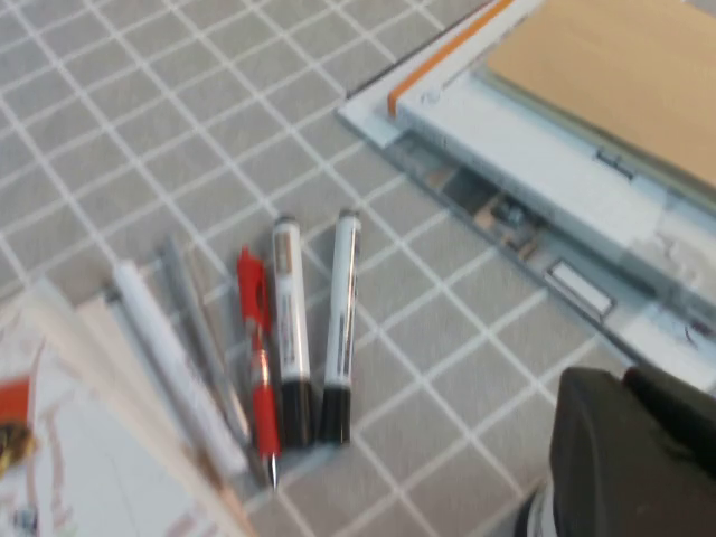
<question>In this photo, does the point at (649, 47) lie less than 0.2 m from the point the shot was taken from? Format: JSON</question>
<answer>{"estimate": false}</answer>
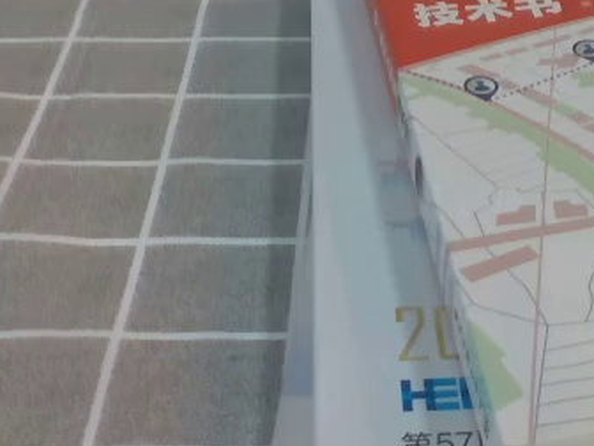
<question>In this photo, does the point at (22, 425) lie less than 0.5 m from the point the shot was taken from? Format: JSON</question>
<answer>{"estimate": true}</answer>
